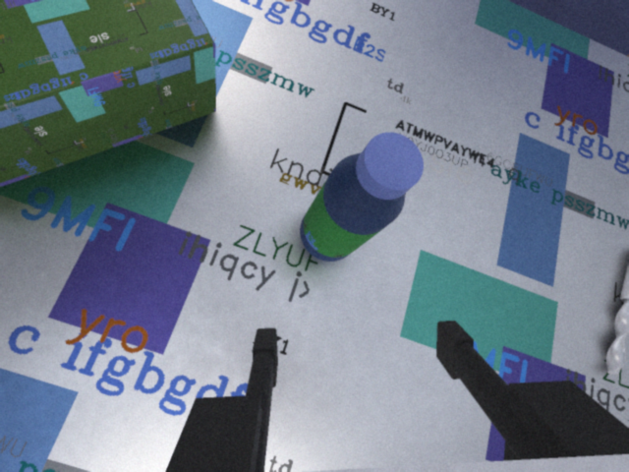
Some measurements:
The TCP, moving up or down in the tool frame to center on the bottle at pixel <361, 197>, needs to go 5.4 centimeters up.
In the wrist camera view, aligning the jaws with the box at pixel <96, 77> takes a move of 13.3 centimeters to the left and 11.7 centimeters up.
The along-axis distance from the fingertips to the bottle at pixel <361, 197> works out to 5.4 centimeters.
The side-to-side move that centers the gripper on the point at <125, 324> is 13.5 centimeters to the left.
